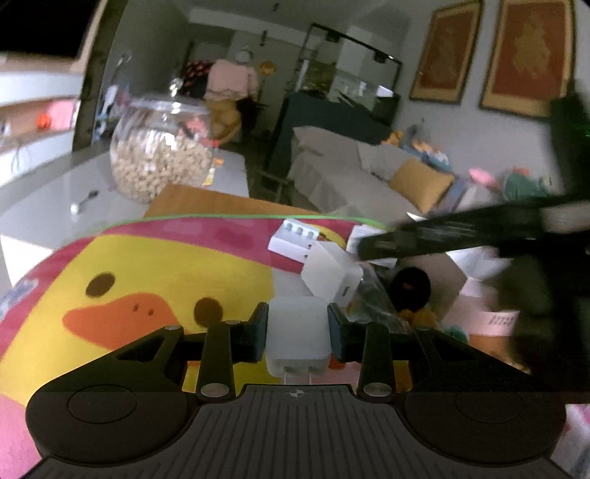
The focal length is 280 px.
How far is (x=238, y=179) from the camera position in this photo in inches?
38.38

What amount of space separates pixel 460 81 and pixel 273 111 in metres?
2.832

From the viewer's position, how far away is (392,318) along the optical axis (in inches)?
8.38

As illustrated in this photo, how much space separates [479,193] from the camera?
1111 millimetres

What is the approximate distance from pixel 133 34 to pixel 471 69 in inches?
129.34

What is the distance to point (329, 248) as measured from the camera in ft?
0.824

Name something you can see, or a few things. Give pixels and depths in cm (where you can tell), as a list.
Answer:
- round glass jar (162, 162)
- black cup (410, 289): 25.5 cm
- mat (155, 265): 21.0 cm
- charger (296, 337): 12.3 cm

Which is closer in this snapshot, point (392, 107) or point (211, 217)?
point (211, 217)

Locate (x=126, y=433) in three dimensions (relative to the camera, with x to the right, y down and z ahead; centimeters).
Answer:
(-3.5, 3.9, 3.9)

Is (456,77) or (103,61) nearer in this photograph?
(456,77)

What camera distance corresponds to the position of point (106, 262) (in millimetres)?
195

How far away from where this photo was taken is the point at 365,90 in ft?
7.663

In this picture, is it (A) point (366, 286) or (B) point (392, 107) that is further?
(B) point (392, 107)

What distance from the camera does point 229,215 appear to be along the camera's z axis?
14.09 inches

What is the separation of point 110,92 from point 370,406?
3566 millimetres

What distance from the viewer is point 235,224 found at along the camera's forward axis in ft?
1.099

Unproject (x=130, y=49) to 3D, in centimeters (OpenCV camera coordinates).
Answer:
(-186.3, -220.3, 213.1)

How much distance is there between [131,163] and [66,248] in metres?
0.377
